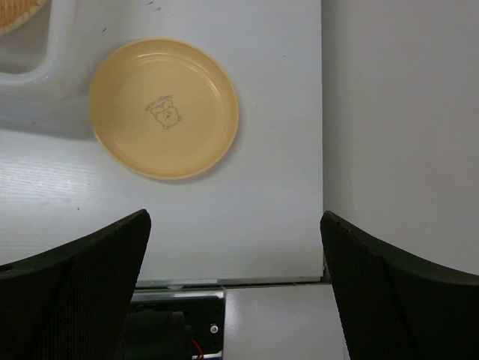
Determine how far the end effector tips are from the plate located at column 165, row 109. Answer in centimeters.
30.8 cm.
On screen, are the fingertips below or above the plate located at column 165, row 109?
Below.
